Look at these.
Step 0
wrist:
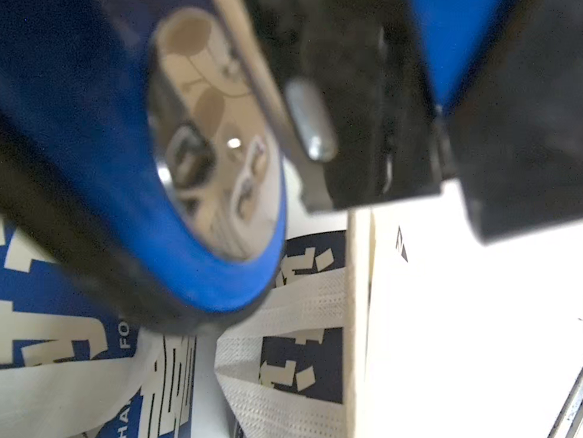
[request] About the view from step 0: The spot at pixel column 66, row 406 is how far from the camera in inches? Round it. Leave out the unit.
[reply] 6
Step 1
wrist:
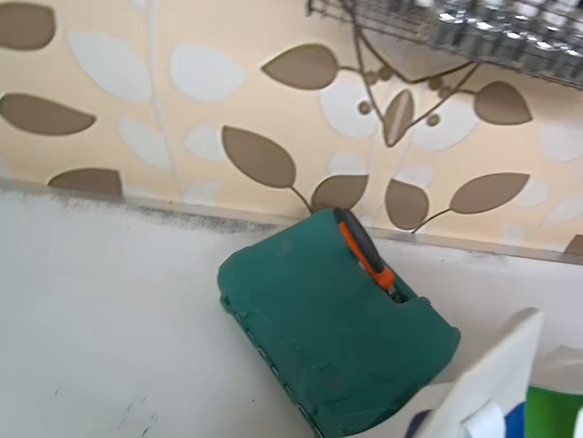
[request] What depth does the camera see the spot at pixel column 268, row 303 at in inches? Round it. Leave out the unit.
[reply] 17
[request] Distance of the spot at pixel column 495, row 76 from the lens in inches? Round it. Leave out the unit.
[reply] 17
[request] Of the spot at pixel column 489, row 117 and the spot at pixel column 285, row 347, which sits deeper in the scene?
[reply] spot at pixel column 489, row 117
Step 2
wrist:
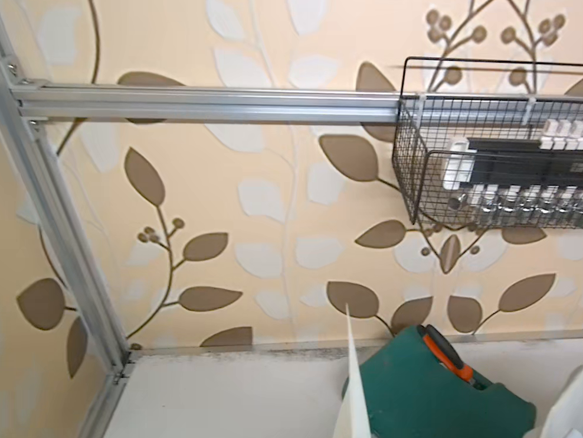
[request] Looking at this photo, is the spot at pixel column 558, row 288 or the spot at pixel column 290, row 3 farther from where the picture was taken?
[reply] spot at pixel column 558, row 288
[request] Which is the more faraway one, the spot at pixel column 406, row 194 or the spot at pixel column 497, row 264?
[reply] spot at pixel column 497, row 264
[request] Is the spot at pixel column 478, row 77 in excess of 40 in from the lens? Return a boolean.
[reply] false
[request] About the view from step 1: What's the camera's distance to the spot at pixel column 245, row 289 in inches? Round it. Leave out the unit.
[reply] 18
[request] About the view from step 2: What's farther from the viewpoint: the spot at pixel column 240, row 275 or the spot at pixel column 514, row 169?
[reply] spot at pixel column 240, row 275
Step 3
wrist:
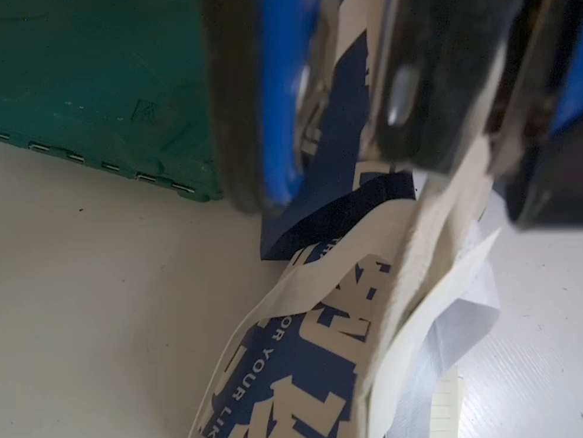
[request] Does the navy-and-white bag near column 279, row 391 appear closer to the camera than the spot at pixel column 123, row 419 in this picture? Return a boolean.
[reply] true
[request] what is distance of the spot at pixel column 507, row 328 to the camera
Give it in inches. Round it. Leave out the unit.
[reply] 14
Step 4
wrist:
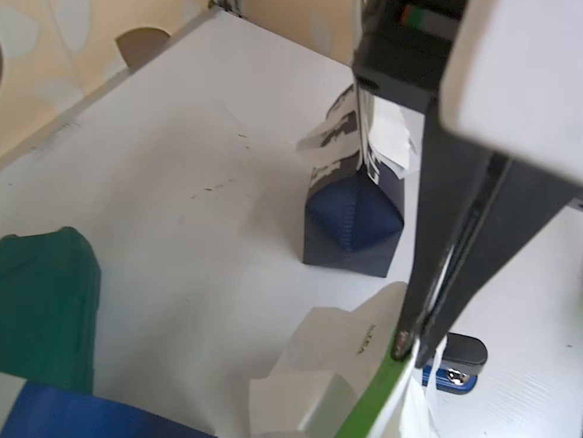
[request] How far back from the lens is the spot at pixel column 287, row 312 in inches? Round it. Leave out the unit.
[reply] 17
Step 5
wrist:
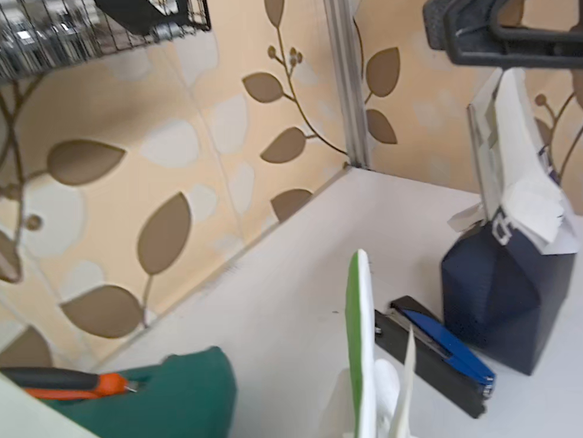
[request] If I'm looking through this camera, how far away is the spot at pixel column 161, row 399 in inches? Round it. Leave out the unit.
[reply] 16
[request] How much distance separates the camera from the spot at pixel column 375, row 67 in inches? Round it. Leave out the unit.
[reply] 30
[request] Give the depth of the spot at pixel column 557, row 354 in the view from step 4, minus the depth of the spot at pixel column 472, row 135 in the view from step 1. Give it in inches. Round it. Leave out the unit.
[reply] -4
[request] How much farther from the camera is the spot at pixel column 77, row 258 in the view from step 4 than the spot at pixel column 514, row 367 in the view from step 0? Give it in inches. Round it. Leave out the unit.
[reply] 3
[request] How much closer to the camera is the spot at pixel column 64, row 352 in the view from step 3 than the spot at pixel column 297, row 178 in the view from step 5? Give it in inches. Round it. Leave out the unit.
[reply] 18
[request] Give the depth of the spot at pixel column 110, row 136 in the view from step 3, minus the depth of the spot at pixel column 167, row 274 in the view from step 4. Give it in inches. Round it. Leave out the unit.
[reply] -6
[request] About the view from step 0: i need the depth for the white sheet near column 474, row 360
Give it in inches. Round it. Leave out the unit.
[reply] 13
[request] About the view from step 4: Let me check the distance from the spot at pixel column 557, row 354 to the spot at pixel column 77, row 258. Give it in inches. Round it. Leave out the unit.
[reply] 20
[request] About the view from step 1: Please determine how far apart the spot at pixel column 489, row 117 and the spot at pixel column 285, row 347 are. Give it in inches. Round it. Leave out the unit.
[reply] 14
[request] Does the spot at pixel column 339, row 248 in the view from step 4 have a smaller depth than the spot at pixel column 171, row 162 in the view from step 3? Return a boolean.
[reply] false
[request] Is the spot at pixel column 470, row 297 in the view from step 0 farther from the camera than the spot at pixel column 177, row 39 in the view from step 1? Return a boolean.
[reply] false
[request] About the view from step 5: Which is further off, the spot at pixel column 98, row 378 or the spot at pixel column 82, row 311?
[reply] spot at pixel column 82, row 311
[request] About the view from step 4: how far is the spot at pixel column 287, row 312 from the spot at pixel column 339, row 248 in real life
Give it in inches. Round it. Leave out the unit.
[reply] 3
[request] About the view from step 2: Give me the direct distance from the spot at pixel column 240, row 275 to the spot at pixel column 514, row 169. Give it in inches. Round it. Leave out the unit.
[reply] 18
